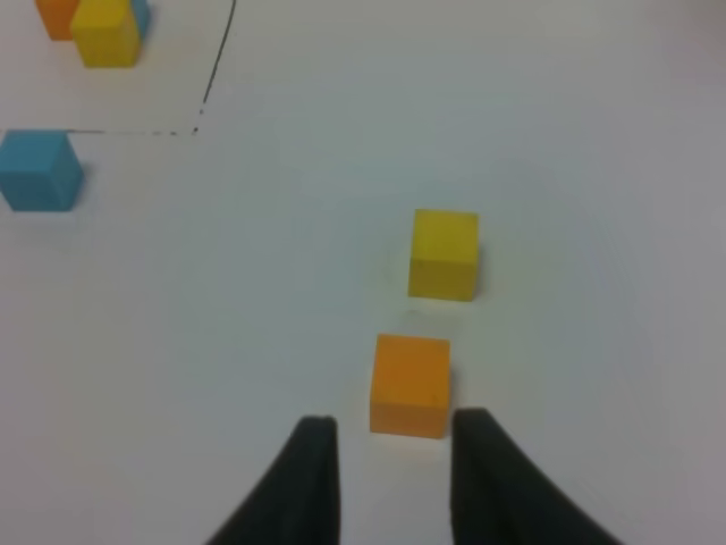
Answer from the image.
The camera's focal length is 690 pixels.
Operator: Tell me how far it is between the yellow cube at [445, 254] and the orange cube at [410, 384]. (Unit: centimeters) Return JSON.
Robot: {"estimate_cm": 8.9}
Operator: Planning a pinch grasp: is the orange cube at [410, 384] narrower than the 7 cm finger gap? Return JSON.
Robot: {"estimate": true}
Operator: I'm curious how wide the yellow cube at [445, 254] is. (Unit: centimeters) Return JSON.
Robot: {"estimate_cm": 4.1}
